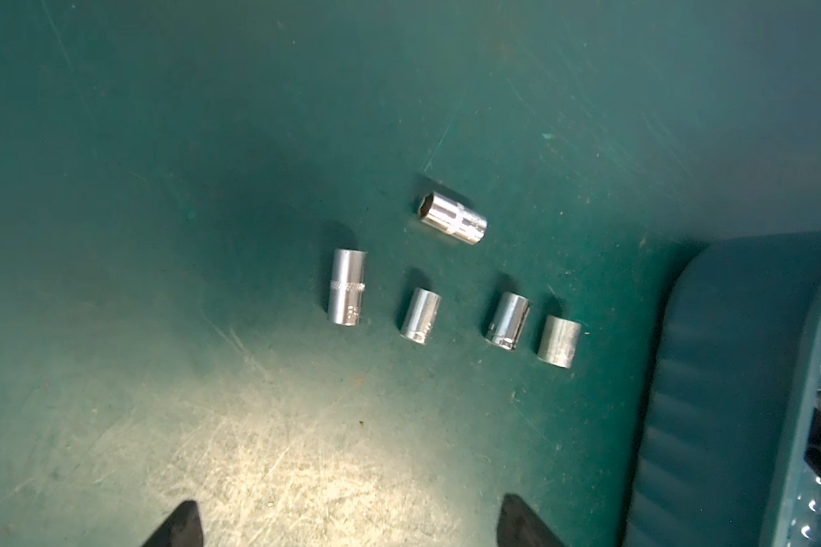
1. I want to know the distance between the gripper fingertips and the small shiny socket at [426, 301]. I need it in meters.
Looks like 0.077m.
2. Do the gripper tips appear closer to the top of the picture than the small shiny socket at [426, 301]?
No.
